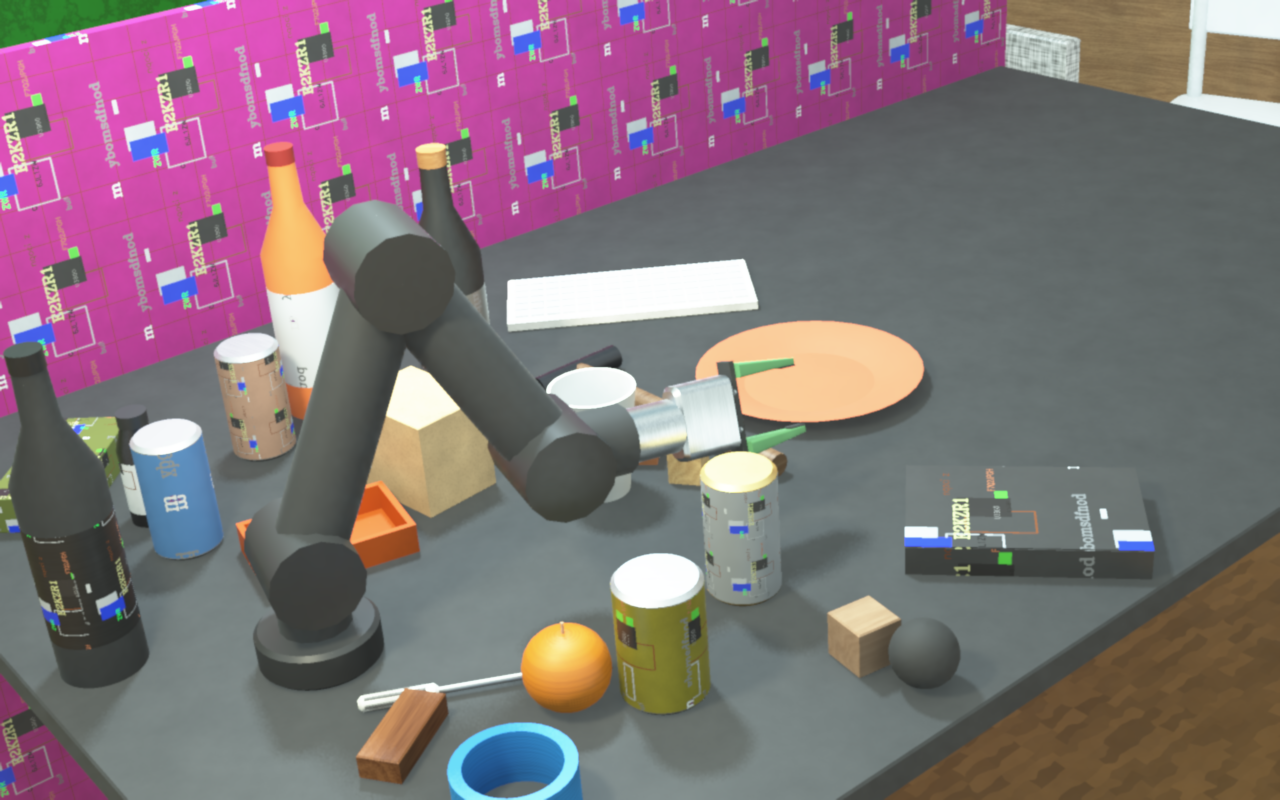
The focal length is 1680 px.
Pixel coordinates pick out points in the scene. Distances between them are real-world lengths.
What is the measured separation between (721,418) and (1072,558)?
1.078 ft

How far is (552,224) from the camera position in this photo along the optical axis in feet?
7.644

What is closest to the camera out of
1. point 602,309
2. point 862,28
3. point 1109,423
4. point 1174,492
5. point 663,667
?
point 663,667

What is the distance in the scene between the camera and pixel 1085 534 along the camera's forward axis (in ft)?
4.853

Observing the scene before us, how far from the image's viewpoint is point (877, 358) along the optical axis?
73.41 inches

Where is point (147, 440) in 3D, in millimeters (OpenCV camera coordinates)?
(-458, 38, 1564)

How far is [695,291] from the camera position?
2.046 m

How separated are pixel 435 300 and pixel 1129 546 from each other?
635 mm

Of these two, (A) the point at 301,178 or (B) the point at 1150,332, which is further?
(A) the point at 301,178

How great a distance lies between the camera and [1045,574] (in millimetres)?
1475

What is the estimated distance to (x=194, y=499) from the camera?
62.14 inches

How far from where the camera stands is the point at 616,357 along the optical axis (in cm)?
189.3

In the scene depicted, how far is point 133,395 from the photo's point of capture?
6.350 feet

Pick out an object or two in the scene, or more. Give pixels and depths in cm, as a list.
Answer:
- cube (861, 635): 134.7 cm
- ball (924, 653): 131.5 cm

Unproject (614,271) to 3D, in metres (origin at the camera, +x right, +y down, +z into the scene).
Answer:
(-0.032, -0.162, 2.120)

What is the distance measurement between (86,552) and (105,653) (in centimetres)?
9.8

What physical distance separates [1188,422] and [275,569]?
3.042 ft

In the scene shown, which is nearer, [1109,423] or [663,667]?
[663,667]
